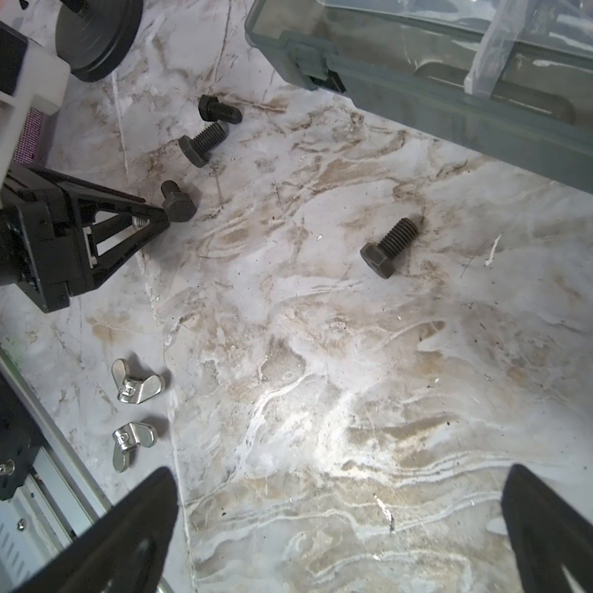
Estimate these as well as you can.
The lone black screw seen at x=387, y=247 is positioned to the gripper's right.
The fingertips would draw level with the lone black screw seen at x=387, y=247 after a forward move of 125 millimetres.
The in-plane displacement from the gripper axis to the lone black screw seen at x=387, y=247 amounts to 26 millimetres to the right and 23 millimetres up.
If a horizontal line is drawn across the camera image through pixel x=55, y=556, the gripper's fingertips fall above it.
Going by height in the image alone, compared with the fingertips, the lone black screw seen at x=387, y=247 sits higher.
